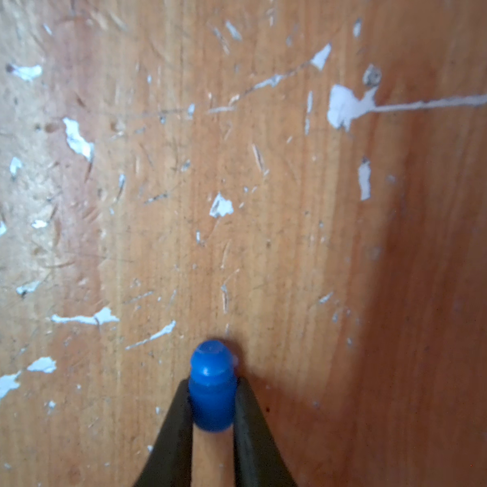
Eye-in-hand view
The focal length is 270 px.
A gripper closing on the bright blue stopper needs an opening of about 1.5cm.
The bright blue stopper has a depth from the camera of 8.3cm.
The 3D distance between the paint-flecked wooden table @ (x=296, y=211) and the bright blue stopper @ (x=212, y=386) comes to 5.7cm.
